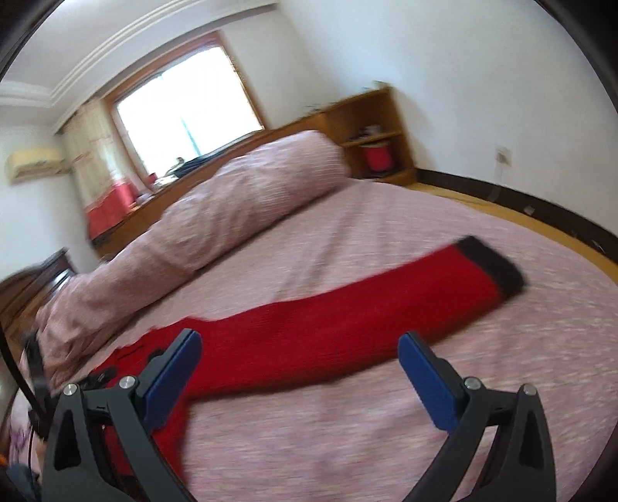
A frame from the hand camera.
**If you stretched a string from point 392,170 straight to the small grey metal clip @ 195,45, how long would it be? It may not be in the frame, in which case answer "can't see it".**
can't see it

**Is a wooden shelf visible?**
Yes

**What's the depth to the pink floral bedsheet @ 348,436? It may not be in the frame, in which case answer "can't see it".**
Its depth is about 13.9 centimetres.

